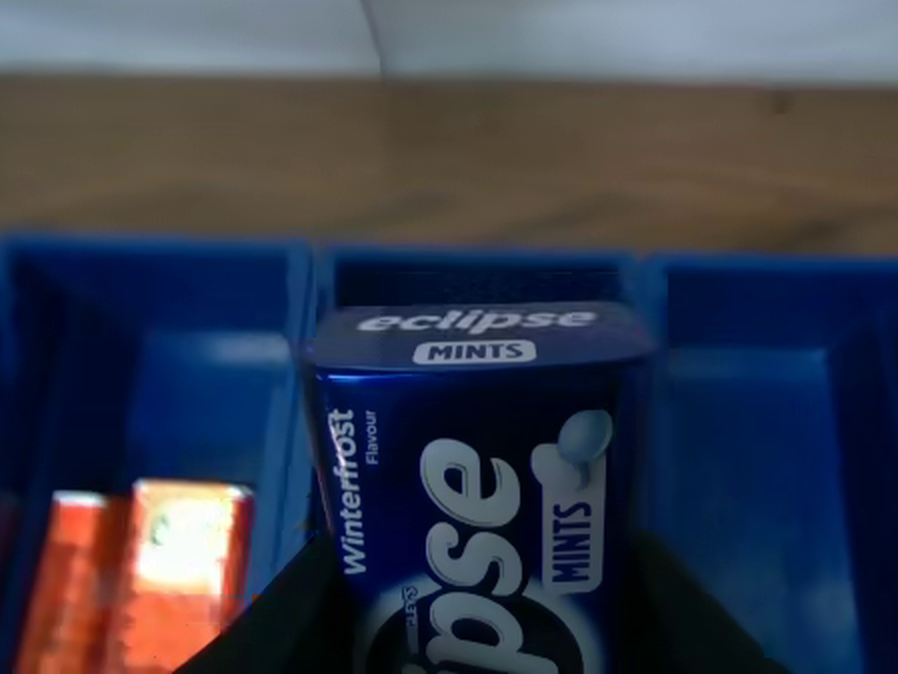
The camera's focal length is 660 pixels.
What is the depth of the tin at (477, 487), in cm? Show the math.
Real span: about 3.2 cm
Opposite edges: (321, 487), (631, 487)
Span in the image = 631 - 321 = 310 px
Distance = focal length * real span / span in the image = 660 * 3.2 / 310 = 6.8 cm
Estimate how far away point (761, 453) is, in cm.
26.2
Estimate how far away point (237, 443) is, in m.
0.262
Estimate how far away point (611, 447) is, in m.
0.065
